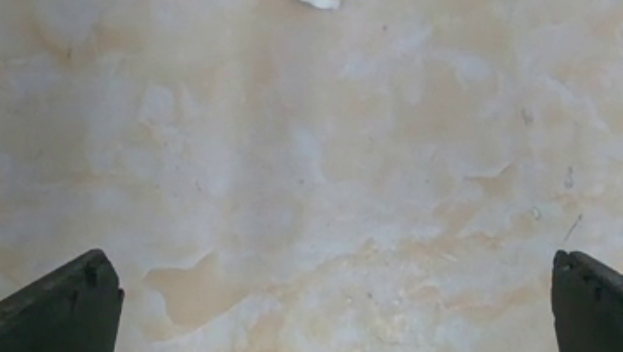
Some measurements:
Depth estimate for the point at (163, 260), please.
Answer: The depth is 312 millimeters.
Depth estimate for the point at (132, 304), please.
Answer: The depth is 308 millimeters.
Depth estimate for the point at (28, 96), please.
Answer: The depth is 300 millimeters.
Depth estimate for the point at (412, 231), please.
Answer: The depth is 343 millimeters.
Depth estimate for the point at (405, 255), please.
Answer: The depth is 341 millimeters.
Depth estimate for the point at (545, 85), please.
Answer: The depth is 364 millimeters.
